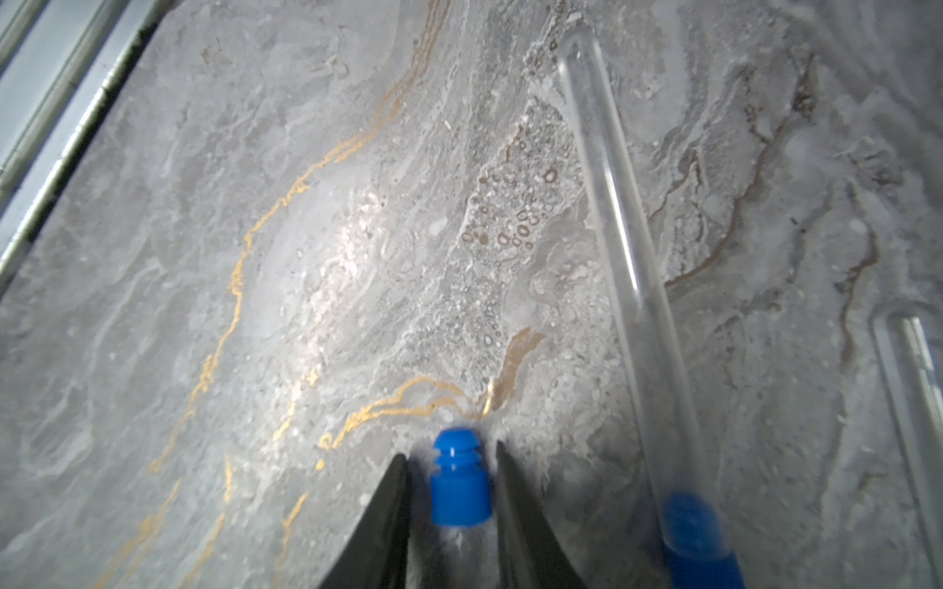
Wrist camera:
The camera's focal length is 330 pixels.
- lateral correction for the capped tube: right
- fingertip distance (the bright blue stopper): 0.8 cm
- tool tip to the capped tube along axis: 3.6 cm
- the capped tube up/down offset (gripper frame): up: 5.0 cm
